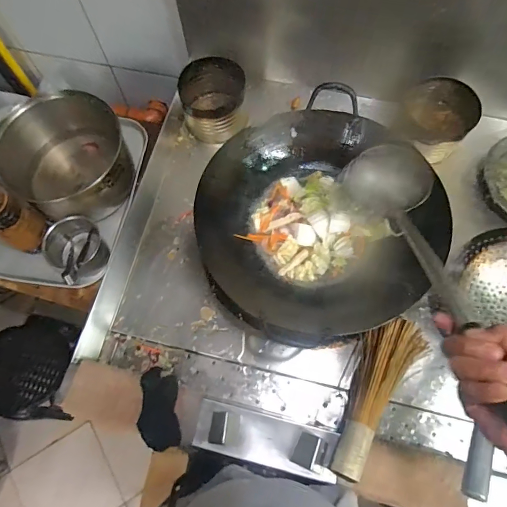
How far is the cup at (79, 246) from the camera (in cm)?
84.4
